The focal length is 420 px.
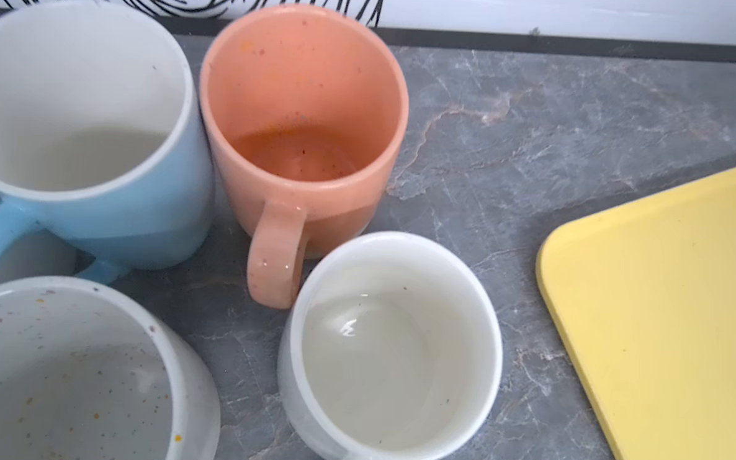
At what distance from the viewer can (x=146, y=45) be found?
0.173 meters

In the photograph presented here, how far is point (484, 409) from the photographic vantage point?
0.484 feet

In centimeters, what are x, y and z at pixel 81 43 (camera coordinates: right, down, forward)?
(-11.6, -6.9, 17.1)

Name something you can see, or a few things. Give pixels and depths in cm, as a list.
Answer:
- upright white mug (388, 359): 23.5 cm
- speckled grey mug (24, 431): 17.8 cm
- orange mug (305, 95): 22.8 cm
- blue mug (69, 102): 18.3 cm

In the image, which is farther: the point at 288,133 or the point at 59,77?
the point at 288,133

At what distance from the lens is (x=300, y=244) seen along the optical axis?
168mm

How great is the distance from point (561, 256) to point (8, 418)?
0.303 m

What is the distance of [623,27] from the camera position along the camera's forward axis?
396mm

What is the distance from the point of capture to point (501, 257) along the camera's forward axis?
0.895 ft

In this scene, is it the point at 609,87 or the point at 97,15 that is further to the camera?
the point at 609,87

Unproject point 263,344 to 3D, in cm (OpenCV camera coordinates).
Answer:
(-5.9, 6.0, 22.8)

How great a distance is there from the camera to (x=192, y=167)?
16.8 centimetres

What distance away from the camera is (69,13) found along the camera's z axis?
0.165 m

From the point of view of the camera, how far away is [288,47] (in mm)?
203

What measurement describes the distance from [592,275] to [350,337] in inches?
6.44

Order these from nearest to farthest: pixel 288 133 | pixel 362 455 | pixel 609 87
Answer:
pixel 362 455
pixel 288 133
pixel 609 87

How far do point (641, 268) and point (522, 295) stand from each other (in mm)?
88

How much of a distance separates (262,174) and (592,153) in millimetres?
264
